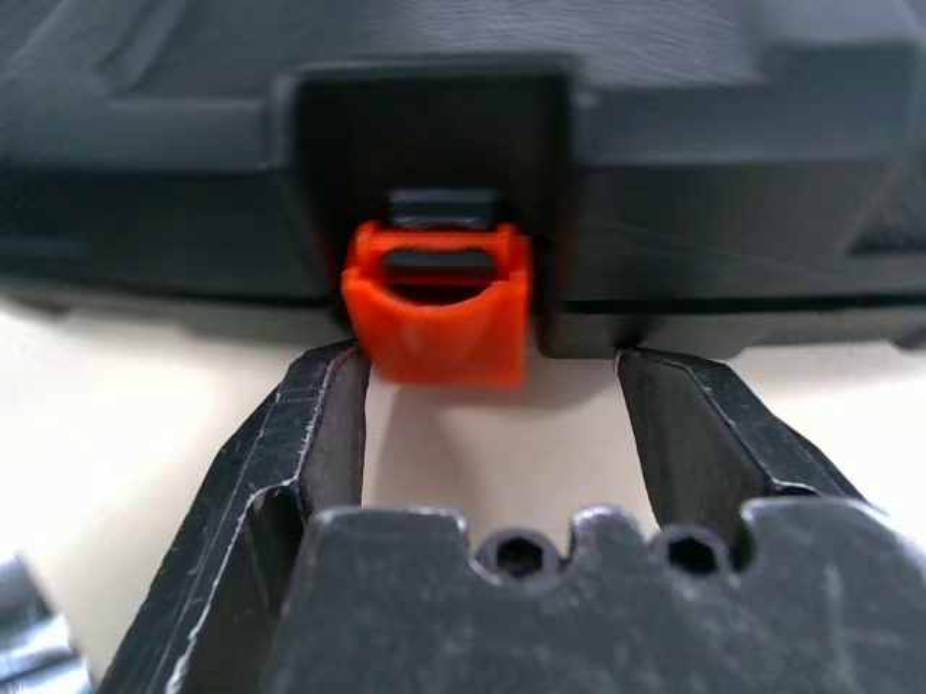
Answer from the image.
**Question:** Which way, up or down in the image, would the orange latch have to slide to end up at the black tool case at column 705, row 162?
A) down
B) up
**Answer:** B) up

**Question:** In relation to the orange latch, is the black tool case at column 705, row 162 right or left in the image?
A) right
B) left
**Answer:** A) right

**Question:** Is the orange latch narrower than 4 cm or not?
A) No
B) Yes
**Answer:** B) Yes

